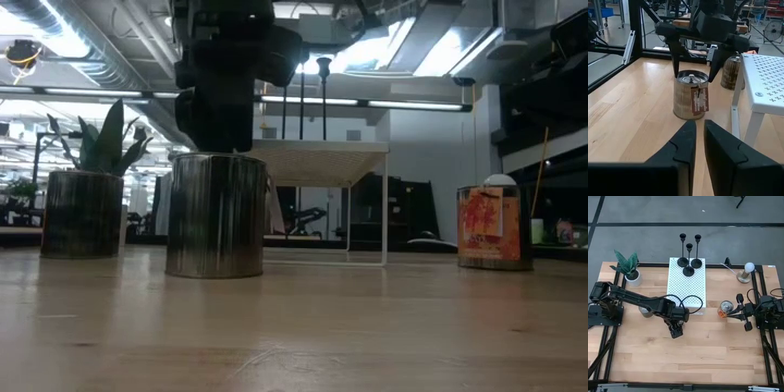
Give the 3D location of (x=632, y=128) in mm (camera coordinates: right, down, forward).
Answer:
(-110, 62, 361)

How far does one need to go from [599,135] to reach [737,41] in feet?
1.054

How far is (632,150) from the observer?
0.311 m

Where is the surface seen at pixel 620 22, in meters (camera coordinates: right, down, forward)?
(-1.698, -1.983, 4.579)

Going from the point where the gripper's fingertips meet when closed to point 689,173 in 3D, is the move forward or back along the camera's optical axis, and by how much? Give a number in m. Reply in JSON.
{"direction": "back", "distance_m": 0.044}

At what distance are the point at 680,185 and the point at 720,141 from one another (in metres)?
0.040

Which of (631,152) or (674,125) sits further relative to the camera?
(674,125)

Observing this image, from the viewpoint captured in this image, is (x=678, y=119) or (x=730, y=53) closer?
(x=730, y=53)

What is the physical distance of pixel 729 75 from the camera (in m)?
0.524

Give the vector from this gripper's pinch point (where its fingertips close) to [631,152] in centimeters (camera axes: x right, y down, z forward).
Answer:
(-10.5, 7.6, 19.8)

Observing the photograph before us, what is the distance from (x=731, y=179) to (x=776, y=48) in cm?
370.5

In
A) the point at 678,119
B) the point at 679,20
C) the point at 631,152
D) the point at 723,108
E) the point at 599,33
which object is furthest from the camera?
the point at 679,20

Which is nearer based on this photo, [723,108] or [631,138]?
[631,138]

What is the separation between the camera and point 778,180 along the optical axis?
3.7 cm

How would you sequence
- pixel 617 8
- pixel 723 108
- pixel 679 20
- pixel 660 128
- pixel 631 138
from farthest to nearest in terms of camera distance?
pixel 617 8 → pixel 679 20 → pixel 723 108 → pixel 660 128 → pixel 631 138

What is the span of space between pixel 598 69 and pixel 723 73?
248.3 cm

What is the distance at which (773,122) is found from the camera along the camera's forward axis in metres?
0.403

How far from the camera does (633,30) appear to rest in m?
0.706

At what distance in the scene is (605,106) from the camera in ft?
1.396

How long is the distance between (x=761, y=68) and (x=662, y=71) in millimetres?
390

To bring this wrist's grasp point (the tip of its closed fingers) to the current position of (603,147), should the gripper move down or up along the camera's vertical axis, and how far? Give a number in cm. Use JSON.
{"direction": "down", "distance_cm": 7.0}

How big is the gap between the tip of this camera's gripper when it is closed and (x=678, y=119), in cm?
28.8

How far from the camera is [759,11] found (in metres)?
3.967

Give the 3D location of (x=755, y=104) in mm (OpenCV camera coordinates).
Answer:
(83, 7, 209)

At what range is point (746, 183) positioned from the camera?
0.169 feet

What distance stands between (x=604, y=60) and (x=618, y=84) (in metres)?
2.753

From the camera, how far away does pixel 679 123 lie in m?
0.382
